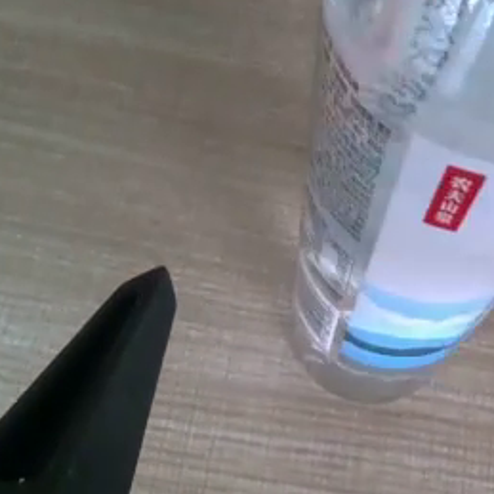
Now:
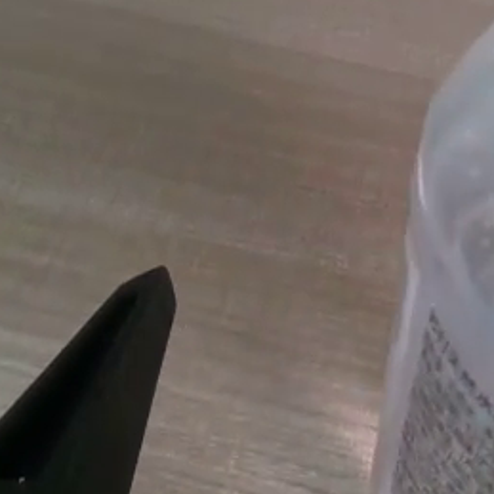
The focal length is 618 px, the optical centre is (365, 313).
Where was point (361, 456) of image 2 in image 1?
[294, 211]
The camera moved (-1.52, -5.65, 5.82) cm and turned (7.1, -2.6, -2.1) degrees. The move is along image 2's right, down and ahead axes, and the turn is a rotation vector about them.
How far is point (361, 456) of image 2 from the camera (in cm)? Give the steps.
In image 1: (294, 211)
Lens distortion: small
With the camera's turn undone = (294, 211) rotated by (-7.1, 2.6, 2.1) degrees = (325, 287)
Parallax in y = 287 - 456 = -169 px
Pixels from centre = 287 - 313 = -26 px
Depth = (focal length * move down - pixels from centre * move ahead) / parallax = (618 * (-5.65) - (-26) * 5.82) / (-169) = (-3491.7 - (-151.32)) / (-169) = -3340.38 / (-169) = 19.8 cm
